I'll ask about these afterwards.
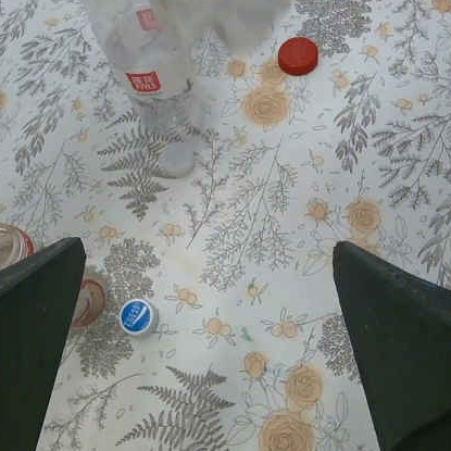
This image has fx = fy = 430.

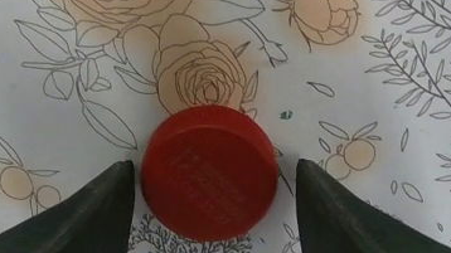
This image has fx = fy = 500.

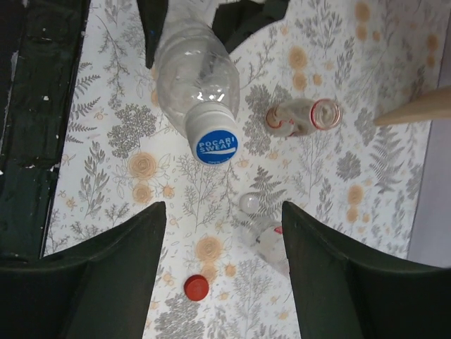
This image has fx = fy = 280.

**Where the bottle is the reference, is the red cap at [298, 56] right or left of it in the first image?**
right

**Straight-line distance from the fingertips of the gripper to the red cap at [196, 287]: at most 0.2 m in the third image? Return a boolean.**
false

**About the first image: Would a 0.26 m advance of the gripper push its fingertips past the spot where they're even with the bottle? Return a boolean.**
true

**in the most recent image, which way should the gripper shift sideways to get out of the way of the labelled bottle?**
right

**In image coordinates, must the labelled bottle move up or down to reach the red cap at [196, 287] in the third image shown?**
down

